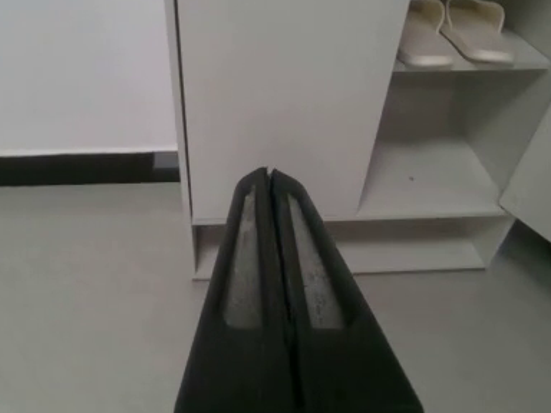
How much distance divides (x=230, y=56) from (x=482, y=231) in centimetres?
54.9

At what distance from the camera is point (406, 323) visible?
76.7cm

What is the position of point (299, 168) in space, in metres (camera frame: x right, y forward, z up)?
(0.029, 0.629, 0.050)

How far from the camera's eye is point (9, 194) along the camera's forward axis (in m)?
0.88

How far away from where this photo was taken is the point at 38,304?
28.57 inches

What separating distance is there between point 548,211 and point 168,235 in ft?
1.96

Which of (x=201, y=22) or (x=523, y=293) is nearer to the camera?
(x=201, y=22)

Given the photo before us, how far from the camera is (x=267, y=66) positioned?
0.52m

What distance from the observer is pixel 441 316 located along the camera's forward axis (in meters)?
0.78

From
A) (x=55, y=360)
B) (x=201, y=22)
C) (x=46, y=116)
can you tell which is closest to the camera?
(x=201, y=22)

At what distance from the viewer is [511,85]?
0.75 metres

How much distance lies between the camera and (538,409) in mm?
686

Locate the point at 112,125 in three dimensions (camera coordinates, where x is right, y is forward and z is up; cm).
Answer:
(-30.6, 85.2, 15.2)

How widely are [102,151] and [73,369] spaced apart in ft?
1.36

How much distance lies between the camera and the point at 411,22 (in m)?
0.67

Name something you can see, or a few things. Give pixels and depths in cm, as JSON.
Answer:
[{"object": "floor", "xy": [3, 329], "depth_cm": 69.1}]

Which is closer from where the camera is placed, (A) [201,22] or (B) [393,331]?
(A) [201,22]

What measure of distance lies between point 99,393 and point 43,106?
50.3 cm
